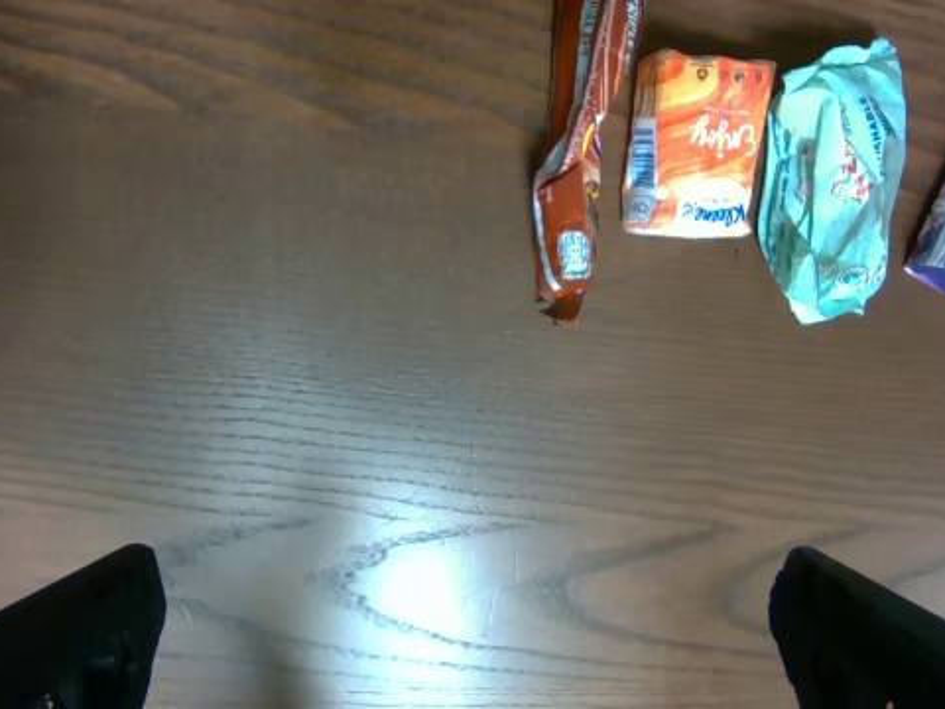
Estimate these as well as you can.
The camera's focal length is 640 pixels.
[request] Where is the packet at pixel (839, 109) relative to my fingertips, in my own frame? Report lengths in inches. Roughly is fine. Use signs: + is right and down and forward.
[reply] [6, -2, 8]
[request] Where is the long orange-brown snack wrapper relative to my fingertips, in my own frame? Report lengths in inches. Roughly is fine. Count right and down and forward as positive.
[reply] [2, -3, 8]
